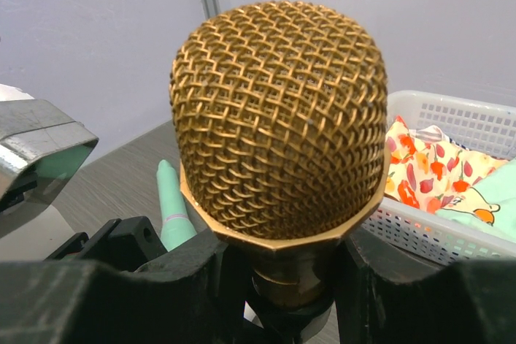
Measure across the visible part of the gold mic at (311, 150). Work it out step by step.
Real size ≈ 4.8 cm
Endpoints: (181, 167), (384, 142)
Size in the image = √((384 - 181)² + (167 - 142)²) = 205 px
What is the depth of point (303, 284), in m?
0.104
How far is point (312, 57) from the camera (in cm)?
6.5
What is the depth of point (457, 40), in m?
0.510
